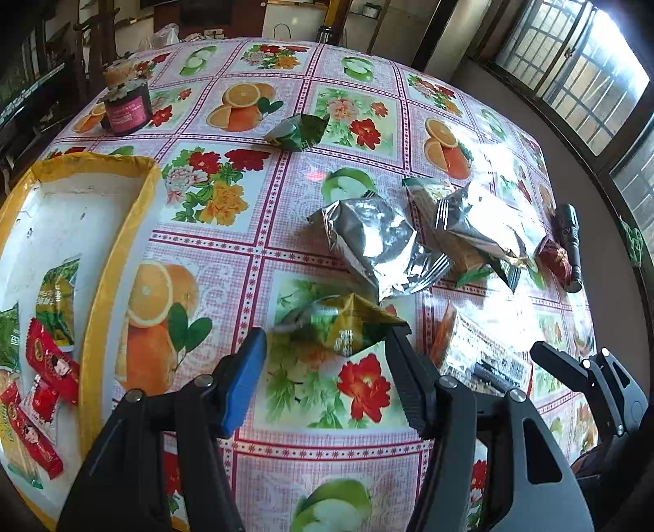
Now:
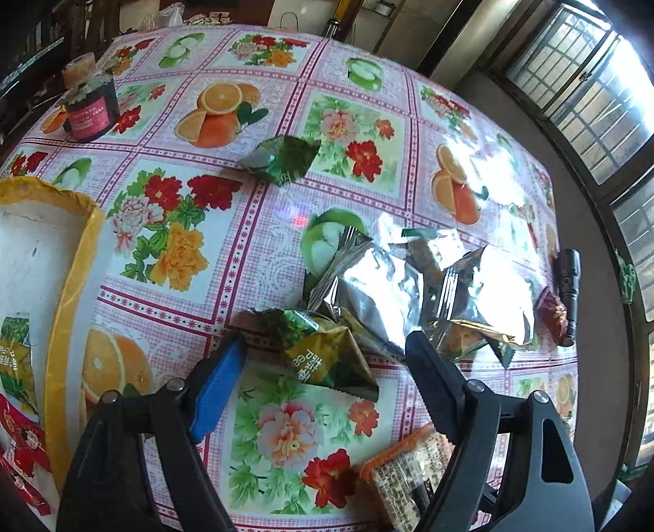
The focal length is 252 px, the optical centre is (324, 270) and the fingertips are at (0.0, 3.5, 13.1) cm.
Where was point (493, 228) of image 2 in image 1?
[484, 183]
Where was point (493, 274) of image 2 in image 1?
[479, 200]
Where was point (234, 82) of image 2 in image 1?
[252, 82]
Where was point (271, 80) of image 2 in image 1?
[281, 79]
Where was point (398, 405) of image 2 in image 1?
[418, 314]
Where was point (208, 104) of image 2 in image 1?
[232, 100]
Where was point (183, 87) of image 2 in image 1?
[208, 89]
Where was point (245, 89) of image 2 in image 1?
[262, 87]
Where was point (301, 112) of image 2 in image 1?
[310, 101]
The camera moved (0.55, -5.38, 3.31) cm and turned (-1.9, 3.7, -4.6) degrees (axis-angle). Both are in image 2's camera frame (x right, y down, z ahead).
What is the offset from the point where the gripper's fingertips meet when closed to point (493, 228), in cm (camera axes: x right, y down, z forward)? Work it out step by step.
Match in image 1: (484, 183)
Lens distortion: too large to triangulate
Estimated depth ~ 22.2 cm
Right of the camera ~ 18.0 cm
Down from the camera ~ -4.4 cm
From the fingertips = (right, down, depth) - fingertips = (18.0, -4.4, 22.2) - (0.0, 3.5, 13.1) = (18.0, -7.9, 9.1) cm
Between the fingers? no
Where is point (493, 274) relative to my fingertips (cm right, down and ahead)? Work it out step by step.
Match in image 1: (479, 200)
Lens distortion: too large to triangulate
Estimated depth ~ 13.9 cm
Right of the camera ~ 11.1 cm
Down from the camera ~ 0.3 cm
From the fingertips = (right, down, depth) - fingertips = (11.1, 0.3, 13.9) - (0.0, 3.5, 13.1) = (11.1, -3.2, 0.8) cm
Between the fingers? no
